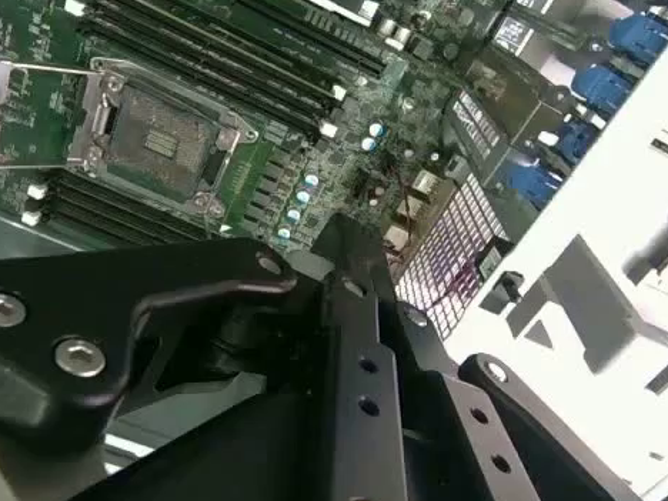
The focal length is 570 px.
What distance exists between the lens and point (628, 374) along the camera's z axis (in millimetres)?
270

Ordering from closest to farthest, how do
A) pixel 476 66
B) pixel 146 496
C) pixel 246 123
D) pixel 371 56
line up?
pixel 146 496, pixel 476 66, pixel 371 56, pixel 246 123

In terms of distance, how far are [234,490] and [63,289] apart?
1.48 inches

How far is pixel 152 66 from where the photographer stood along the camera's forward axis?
0.322 meters

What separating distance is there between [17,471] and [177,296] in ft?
0.114

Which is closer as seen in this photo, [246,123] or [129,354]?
[129,354]

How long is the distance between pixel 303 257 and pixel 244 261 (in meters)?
0.029

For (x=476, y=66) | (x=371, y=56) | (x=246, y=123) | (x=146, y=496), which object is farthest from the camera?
(x=246, y=123)

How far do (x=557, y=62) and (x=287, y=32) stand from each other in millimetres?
156

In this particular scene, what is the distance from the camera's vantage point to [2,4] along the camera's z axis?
307 millimetres

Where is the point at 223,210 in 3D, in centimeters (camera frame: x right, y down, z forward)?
(-7.2, -2.6, 36.6)

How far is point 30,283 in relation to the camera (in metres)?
0.077

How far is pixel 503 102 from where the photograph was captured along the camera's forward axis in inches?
10.17

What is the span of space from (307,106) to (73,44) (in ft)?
0.449

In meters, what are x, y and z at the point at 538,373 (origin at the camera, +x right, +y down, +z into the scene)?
(0.165, 0.100, 0.458)

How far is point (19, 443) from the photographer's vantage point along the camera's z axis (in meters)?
0.066

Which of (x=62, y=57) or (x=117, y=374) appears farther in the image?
(x=62, y=57)

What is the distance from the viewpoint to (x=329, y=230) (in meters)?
0.160

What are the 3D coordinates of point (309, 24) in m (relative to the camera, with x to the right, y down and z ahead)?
(-0.014, -0.123, 0.312)

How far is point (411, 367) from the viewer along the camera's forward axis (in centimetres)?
10.8

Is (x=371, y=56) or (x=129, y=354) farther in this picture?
(x=371, y=56)

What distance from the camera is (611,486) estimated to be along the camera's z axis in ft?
0.307

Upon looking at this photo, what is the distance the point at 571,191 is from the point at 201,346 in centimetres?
14.6
